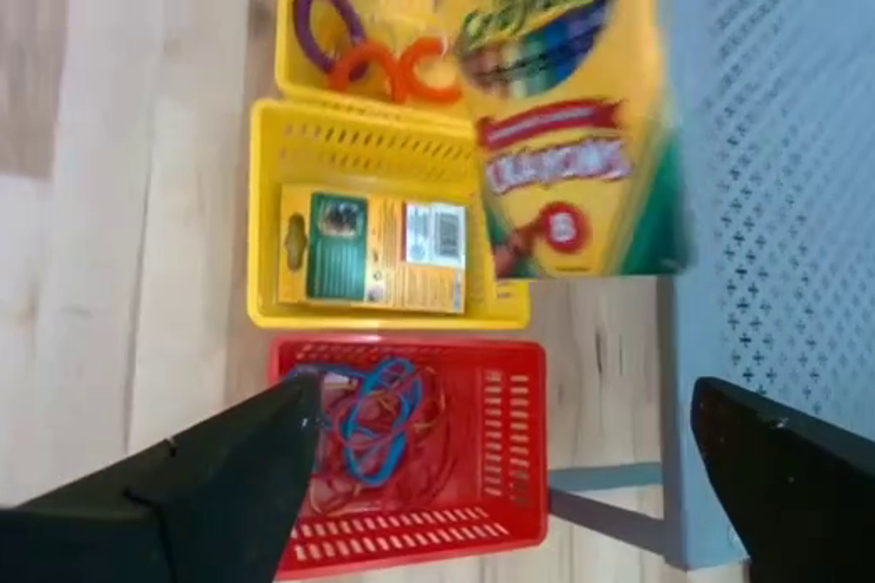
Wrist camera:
Up-down offset from the TCP line to the red basket near (508,494), per the wrist camera? Tell me briefly. 166 millimetres down in the wrist view.
Forward distance along the tool axis, fingertips to the red basket near (508,494)? Tell me briefly. Estimated 170 millimetres.
